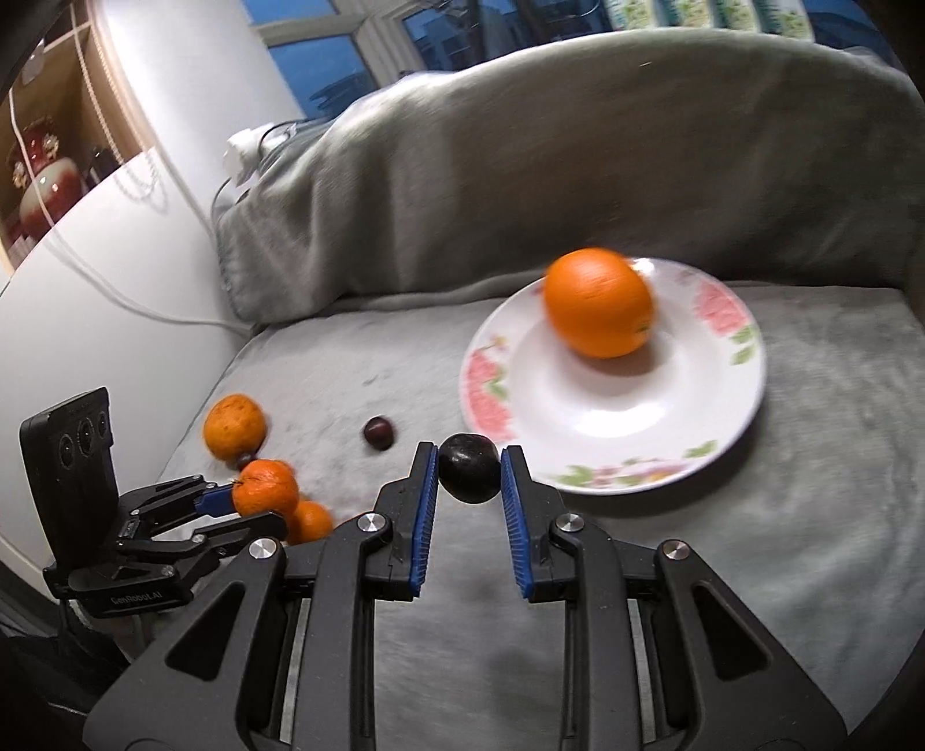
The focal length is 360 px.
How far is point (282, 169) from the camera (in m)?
0.29
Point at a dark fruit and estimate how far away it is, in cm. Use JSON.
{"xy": [469, 468], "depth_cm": 11.8}
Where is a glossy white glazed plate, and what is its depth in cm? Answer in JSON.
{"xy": [746, 399], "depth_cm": 12.8}
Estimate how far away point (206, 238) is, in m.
0.42
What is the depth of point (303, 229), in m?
0.33
